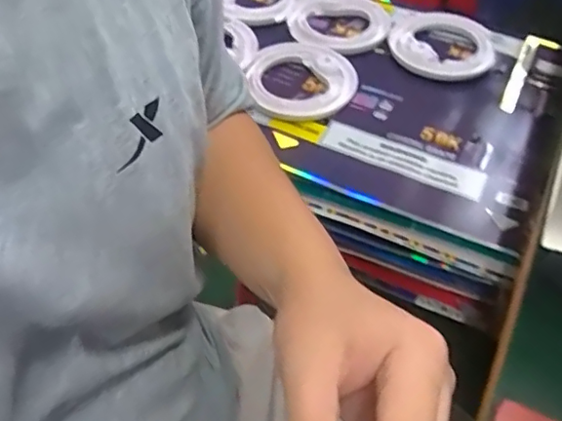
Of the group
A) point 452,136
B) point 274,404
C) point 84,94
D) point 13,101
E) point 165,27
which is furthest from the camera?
point 452,136

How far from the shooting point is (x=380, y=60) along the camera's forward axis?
0.71 meters

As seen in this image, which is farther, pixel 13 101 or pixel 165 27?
pixel 165 27

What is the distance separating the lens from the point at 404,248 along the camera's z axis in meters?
0.59

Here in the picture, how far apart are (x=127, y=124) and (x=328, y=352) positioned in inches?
5.55

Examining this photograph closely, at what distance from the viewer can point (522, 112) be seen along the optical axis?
25.76 inches

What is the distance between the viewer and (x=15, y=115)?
0.21 metres

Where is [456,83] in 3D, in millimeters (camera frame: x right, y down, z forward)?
(209, -152, 668)

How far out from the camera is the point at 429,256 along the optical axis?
585mm

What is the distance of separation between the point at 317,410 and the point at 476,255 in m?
0.37

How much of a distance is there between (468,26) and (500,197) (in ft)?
0.95

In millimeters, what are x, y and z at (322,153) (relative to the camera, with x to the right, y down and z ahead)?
(45, -62, 609)

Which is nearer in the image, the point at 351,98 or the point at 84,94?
the point at 84,94

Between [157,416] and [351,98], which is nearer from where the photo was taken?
[157,416]

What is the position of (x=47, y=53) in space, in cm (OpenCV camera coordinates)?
(-9.3, -6.2, 22.2)

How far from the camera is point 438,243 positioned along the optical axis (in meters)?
0.57

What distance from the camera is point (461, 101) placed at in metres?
0.66

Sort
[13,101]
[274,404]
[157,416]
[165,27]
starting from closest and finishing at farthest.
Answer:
[13,101] < [165,27] < [157,416] < [274,404]

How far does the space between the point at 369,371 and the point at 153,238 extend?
0.14m

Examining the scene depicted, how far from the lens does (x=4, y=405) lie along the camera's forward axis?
10.23 inches

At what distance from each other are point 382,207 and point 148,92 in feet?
1.15

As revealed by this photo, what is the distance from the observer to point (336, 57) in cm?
67.3

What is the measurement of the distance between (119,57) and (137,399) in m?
0.22
